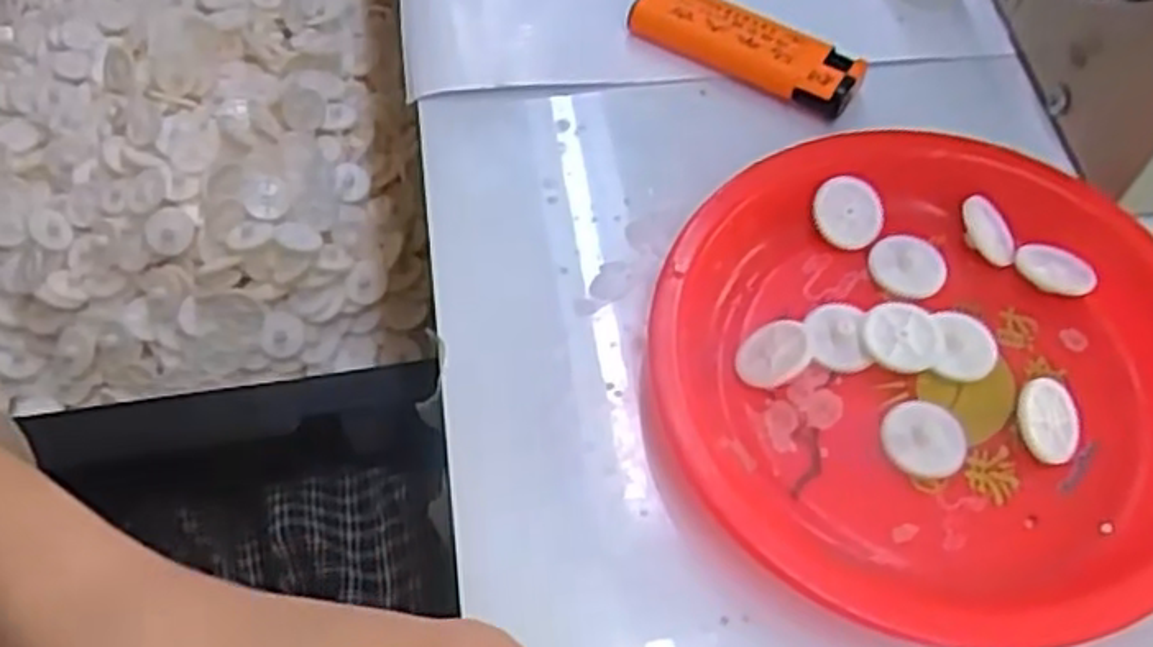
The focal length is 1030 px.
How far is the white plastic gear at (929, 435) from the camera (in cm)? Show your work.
Edge pixels: (881, 440), (967, 440)
Actual size ~ 2.3 cm
Size in the image = 967 - 881 = 86 px
Distance from the camera = focal length * actual size / size in the image = 1030 * 2.3 / 86 = 27.5 cm
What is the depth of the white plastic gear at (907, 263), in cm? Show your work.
Edge pixels: (867, 268), (947, 268)
Actual size ~ 2.4 cm
Size in the image = 947 - 867 = 80 px
Distance from the camera = focal length * actual size / size in the image = 1030 * 2.4 / 80 = 30.9 cm
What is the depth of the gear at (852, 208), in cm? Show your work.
Edge pixels: (847, 175), (848, 251)
Actual size ~ 2.3 cm
Size in the image = sqrt((848 - 847)**2 + (251 - 175)**2) = 76 px
Distance from the camera = focal length * actual size / size in the image = 1030 * 2.3 / 76 = 31.2 cm
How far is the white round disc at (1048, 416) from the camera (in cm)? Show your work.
Edge pixels: (1048, 377), (1048, 465)
Actual size ~ 2.3 cm
Size in the image = 465 - 377 = 88 px
Distance from the camera = focal length * actual size / size in the image = 1030 * 2.3 / 88 = 26.9 cm
